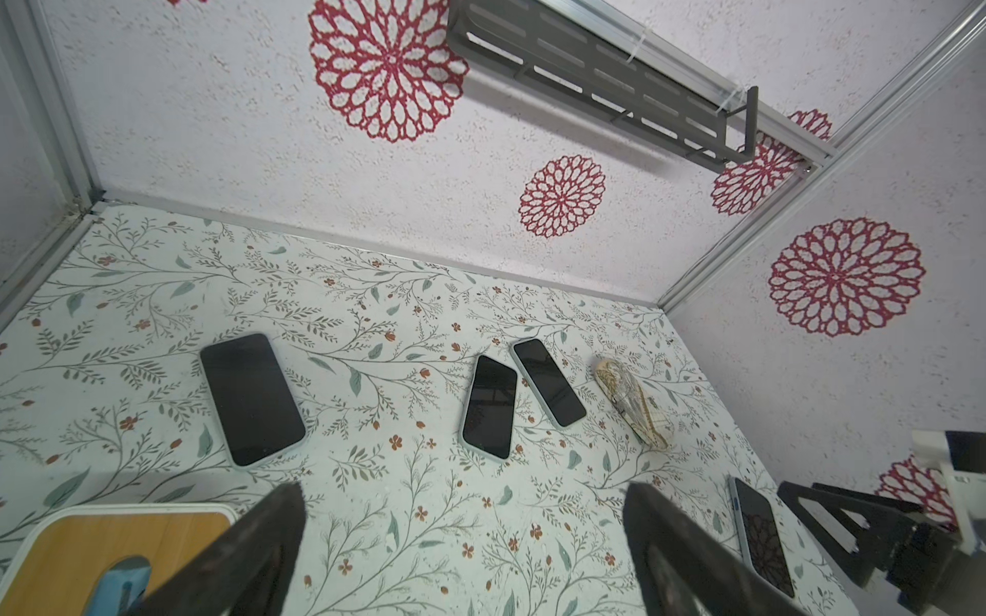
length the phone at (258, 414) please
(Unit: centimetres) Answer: Roughly 13.9 centimetres.
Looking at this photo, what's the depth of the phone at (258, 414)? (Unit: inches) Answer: Roughly 14.4 inches.
